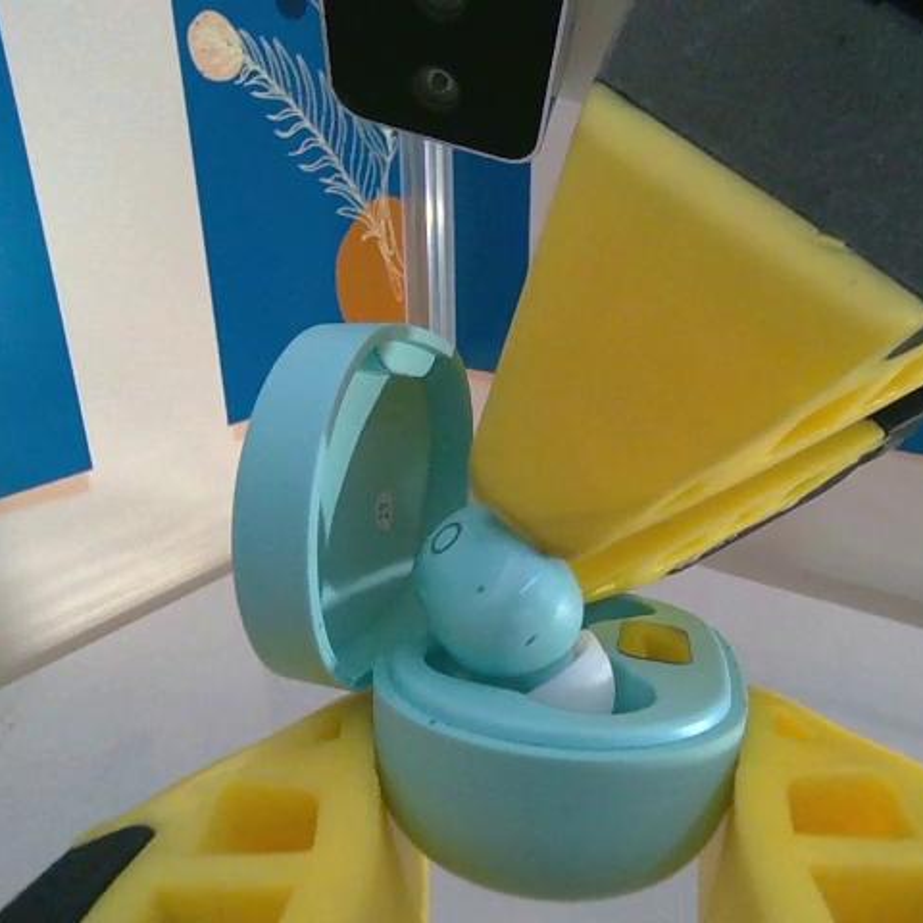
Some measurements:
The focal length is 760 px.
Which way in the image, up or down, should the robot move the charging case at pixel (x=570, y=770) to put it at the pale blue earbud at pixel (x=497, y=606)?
up
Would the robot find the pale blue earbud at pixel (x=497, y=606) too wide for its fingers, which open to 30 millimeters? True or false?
false
